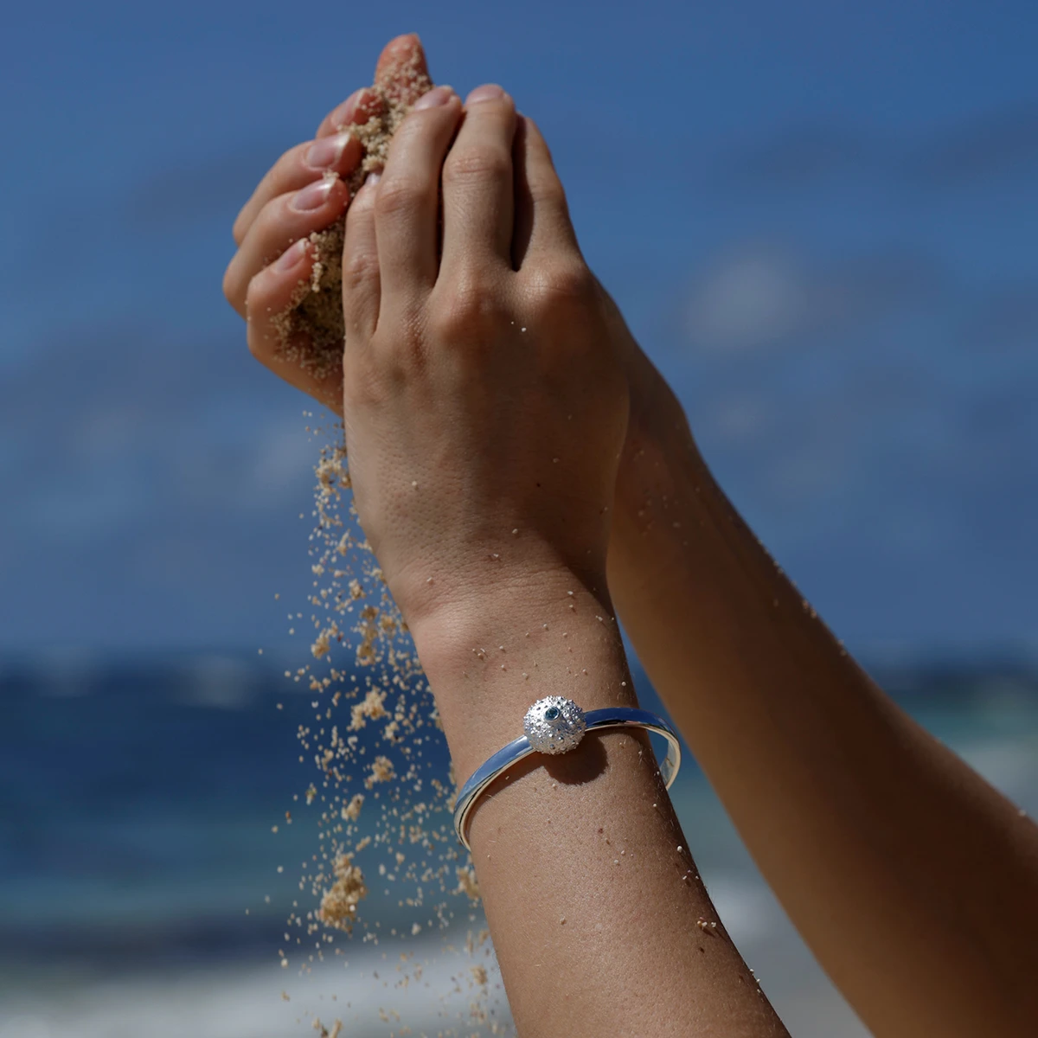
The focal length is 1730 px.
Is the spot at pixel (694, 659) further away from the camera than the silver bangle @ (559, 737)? Yes
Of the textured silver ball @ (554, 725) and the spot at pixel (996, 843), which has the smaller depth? The textured silver ball @ (554, 725)
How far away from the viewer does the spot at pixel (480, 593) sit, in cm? 52.5 cm
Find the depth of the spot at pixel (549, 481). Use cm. 54.6 cm
